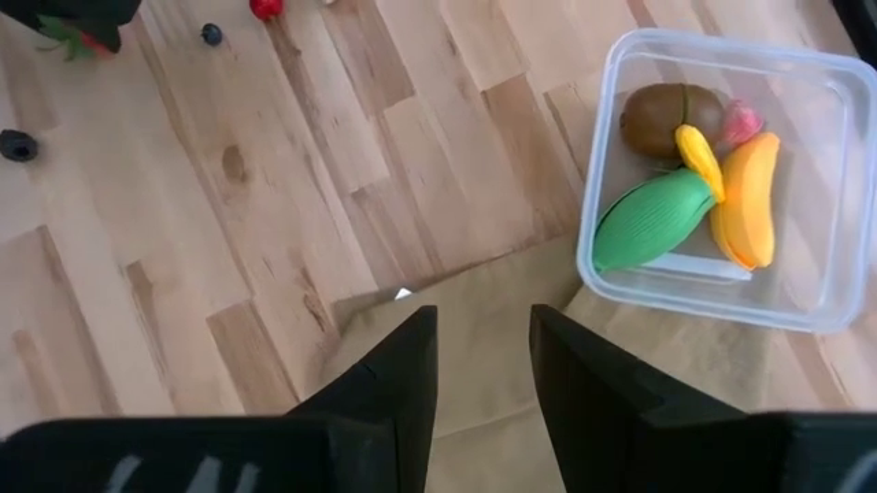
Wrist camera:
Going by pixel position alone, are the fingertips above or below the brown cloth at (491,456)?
above
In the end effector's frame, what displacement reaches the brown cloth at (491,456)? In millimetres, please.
right 22, down 209, forward 161
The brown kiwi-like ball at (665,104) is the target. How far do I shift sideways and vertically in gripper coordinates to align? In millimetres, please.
right 132, up 41
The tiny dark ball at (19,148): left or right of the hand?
left
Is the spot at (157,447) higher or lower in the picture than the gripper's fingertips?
lower
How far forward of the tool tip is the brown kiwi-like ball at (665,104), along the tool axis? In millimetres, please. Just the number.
211
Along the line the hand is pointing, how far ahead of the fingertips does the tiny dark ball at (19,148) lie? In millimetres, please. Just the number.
252
